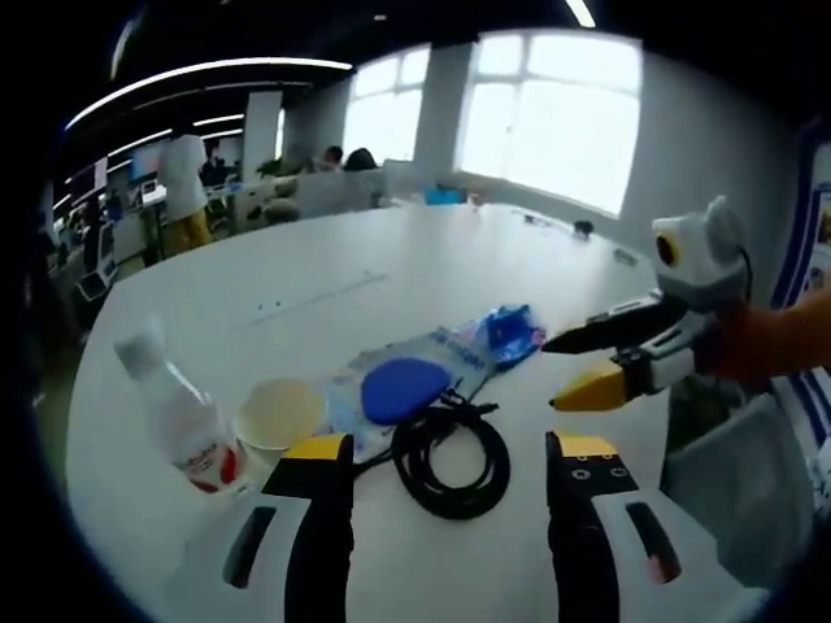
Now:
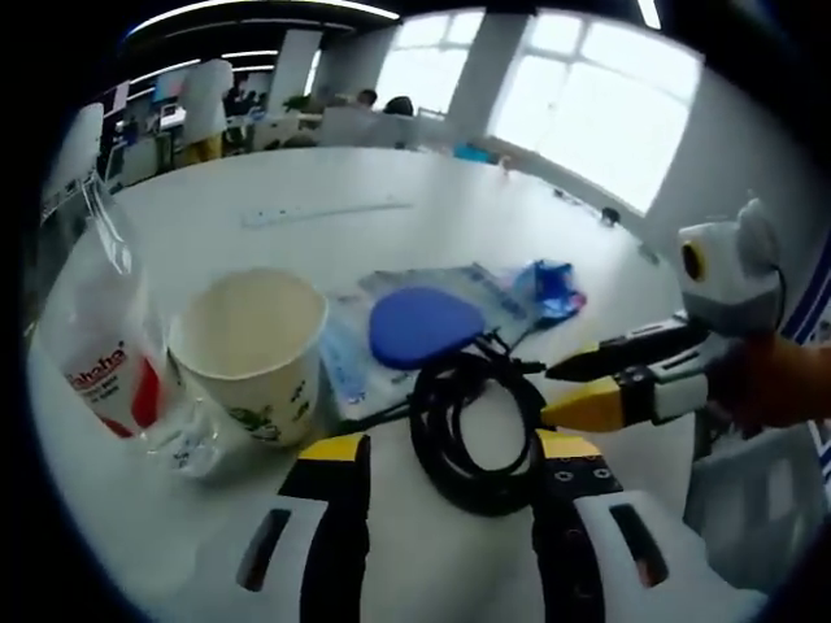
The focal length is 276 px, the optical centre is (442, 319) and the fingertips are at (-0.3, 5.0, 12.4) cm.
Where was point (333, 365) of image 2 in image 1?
[338, 428]
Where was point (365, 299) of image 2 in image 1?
[356, 376]
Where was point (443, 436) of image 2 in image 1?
[418, 468]
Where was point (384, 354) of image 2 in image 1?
[375, 415]
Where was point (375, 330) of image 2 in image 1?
[366, 398]
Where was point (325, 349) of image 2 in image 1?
[332, 418]
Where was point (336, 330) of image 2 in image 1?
[337, 403]
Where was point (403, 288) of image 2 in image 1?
[384, 362]
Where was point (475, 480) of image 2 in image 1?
[443, 495]
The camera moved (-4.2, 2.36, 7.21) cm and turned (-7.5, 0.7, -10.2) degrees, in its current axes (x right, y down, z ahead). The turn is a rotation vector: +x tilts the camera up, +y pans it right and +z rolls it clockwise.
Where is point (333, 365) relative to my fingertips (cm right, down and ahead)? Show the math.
Match in image 1: (338, 428)
Lens distortion: too large to triangulate
Estimated depth ~ 16.1 cm
Right of the camera ~ -6.8 cm
Down from the camera ~ 2.8 cm
From the fingertips = (right, down, depth) - fingertips = (-6.8, 2.8, 16.1) - (-0.3, 5.0, 12.4) = (-6.5, -2.2, 3.7) cm
Is that point where the fingertips would close? no
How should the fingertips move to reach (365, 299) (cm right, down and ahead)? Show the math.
Match in image 1: (356, 376)
Lens distortion: too large to triangulate
Estimated depth ~ 22.5 cm
Right of the camera ~ -6.5 cm
Down from the camera ~ -1.7 cm
From the fingertips = (right, down, depth) - fingertips = (-6.5, -1.7, 22.5) - (-0.3, 5.0, 12.4) = (-6.2, -6.7, 10.1) cm
Is that point where the fingertips would close? no
